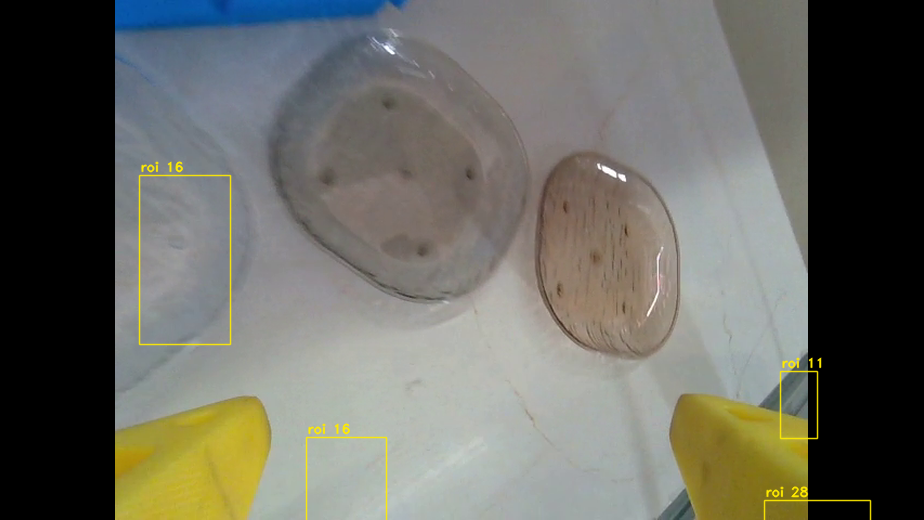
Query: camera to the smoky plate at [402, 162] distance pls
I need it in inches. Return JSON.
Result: {"answer_in": 9.9}
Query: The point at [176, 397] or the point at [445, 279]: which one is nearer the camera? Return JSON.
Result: {"answer": "point at [176, 397]"}
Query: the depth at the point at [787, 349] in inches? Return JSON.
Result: {"answer_in": 17.3}
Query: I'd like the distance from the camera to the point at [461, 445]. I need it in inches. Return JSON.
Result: {"answer_in": 9.5}
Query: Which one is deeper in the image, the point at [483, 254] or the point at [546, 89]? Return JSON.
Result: {"answer": "point at [546, 89]"}
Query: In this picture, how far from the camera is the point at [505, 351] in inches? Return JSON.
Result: {"answer_in": 10.5}
